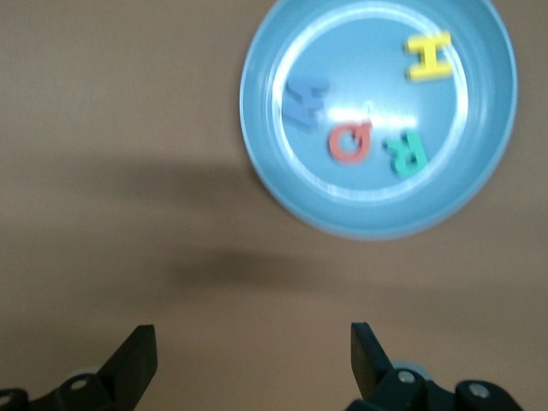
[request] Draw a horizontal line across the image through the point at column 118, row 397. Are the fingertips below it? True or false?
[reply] false
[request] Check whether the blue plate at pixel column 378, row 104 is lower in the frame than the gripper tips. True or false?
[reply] false
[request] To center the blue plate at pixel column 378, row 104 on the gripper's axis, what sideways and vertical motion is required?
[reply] right: 3.6 inches; up: 5.0 inches
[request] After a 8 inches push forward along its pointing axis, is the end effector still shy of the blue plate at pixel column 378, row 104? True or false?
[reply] false
